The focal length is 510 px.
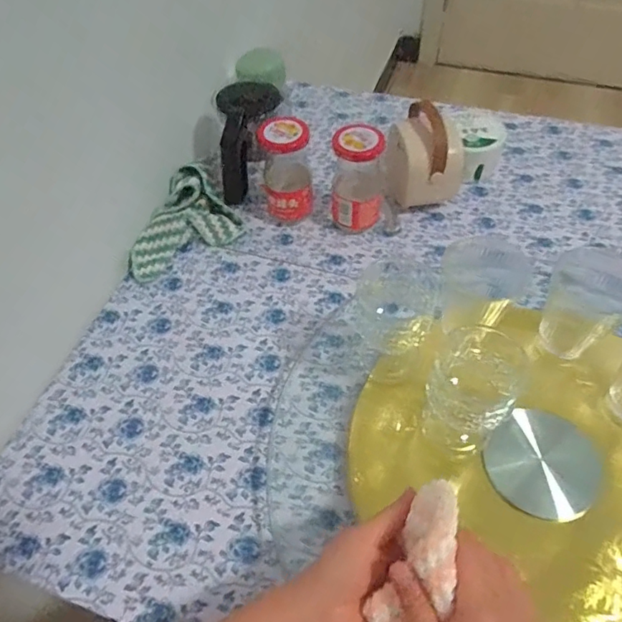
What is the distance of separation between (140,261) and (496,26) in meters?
1.908

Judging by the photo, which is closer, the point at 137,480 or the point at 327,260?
the point at 137,480

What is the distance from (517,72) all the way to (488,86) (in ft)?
0.385

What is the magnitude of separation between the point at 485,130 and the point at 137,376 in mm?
545

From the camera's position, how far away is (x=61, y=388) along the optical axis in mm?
525

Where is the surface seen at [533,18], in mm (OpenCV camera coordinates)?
(838, -1100, 1911)

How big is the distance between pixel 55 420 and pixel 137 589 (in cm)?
18.6

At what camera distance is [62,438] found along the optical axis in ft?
1.620

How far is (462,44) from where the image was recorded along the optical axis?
1.975 m

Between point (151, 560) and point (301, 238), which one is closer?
point (151, 560)

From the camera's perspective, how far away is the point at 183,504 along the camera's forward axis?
0.453 m

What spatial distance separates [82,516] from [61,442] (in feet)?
0.260

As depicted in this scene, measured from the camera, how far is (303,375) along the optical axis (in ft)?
1.723

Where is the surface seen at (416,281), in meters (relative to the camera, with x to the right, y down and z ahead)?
(0.123, -0.034, 0.593)

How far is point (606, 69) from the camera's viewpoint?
1.937m

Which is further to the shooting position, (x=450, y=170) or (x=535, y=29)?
(x=535, y=29)

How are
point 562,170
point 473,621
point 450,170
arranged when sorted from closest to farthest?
point 473,621
point 450,170
point 562,170

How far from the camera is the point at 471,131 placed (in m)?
0.681

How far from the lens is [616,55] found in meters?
1.903

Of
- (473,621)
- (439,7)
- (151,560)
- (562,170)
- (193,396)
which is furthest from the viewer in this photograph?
(439,7)

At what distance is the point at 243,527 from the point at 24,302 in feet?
0.981

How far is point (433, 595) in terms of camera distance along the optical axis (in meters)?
0.299

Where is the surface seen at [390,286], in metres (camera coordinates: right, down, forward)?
(0.093, -0.028, 0.590)
